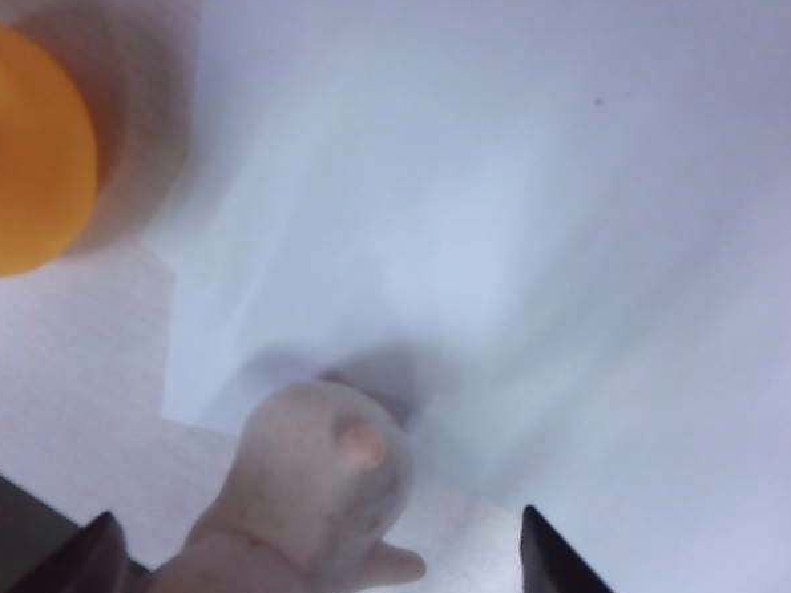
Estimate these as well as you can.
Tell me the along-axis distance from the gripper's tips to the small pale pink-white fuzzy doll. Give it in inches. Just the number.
0.3

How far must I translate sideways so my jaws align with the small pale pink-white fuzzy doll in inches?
left by 0.1

